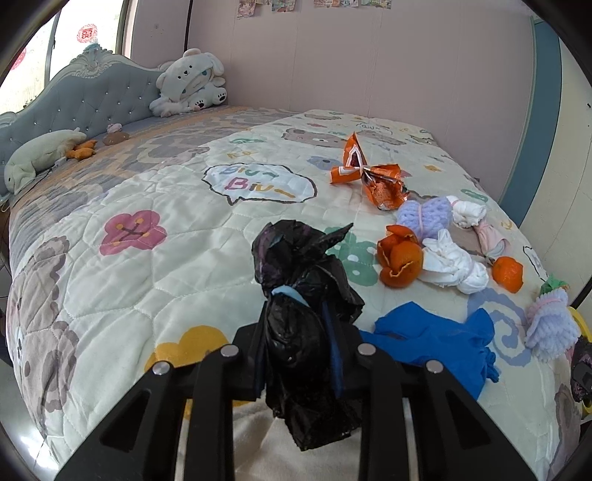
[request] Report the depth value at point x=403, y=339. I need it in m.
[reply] 0.123 m
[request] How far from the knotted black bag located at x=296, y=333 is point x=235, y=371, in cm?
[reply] 2.9 cm
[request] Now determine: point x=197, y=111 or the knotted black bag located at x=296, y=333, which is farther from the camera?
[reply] point x=197, y=111
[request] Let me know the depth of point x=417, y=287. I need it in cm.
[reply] 19.3 cm
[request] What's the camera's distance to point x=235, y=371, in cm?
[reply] 6.8 cm
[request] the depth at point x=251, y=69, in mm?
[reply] 1391 mm
